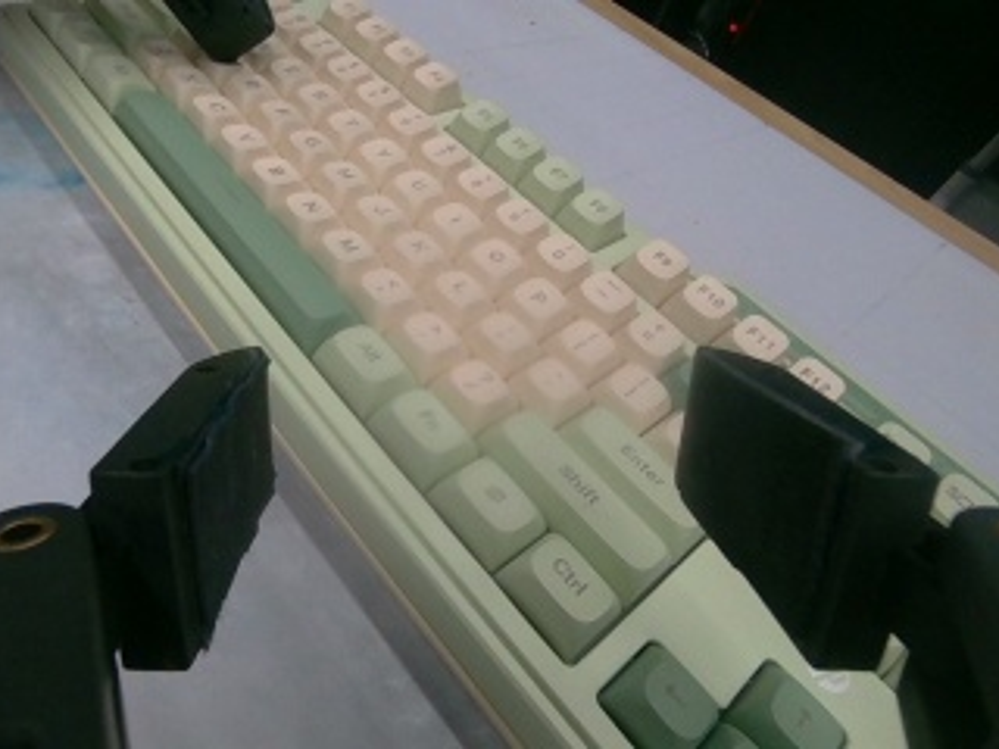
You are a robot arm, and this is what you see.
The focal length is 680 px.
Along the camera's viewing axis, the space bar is 17.4 centimetres out.
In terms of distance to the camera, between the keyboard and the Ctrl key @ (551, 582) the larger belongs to the keyboard.
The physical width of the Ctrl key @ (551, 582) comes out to 2.1 centimetres.
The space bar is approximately 1.7 centimetres in width.
